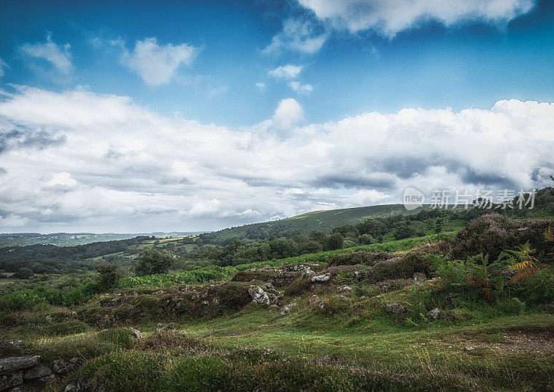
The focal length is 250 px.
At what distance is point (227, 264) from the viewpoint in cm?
6177

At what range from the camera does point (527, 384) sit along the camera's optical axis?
4.53 metres

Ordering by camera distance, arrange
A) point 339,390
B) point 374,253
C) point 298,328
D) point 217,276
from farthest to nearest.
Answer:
point 217,276 > point 374,253 > point 298,328 > point 339,390

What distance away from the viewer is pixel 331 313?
1195cm

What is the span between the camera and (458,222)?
67420 millimetres

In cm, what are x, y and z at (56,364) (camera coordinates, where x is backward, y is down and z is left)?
(-856, 608, 788)

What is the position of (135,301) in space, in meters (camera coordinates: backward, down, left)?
(-20.37, 9.02, 11.91)

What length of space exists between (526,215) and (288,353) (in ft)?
158

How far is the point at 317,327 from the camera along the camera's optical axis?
11.1 m

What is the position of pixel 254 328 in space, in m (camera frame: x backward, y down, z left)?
(-13.49, 7.44, 1.28)

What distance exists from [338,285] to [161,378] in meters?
13.9

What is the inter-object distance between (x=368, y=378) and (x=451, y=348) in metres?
3.04

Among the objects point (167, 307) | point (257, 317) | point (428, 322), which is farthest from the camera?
point (167, 307)

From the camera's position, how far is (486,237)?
1403 centimetres

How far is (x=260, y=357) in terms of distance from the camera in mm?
6739

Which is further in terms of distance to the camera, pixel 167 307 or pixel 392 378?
pixel 167 307

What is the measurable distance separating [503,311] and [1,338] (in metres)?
20.5

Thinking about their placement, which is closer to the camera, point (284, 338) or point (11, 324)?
point (284, 338)

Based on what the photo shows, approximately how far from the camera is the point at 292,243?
64.9m

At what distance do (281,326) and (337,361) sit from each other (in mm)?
7280

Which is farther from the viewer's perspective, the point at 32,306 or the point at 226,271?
the point at 226,271

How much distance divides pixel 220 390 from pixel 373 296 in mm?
9479

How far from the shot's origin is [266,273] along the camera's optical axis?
2610 cm
